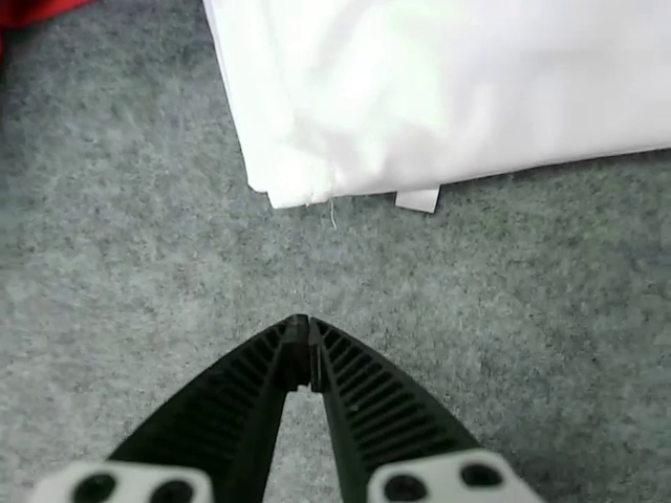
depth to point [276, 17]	150 mm.
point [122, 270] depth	185 mm.
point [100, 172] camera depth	175 mm.
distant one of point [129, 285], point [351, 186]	Point [129, 285].
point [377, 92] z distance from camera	153 mm.
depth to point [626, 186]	166 mm.
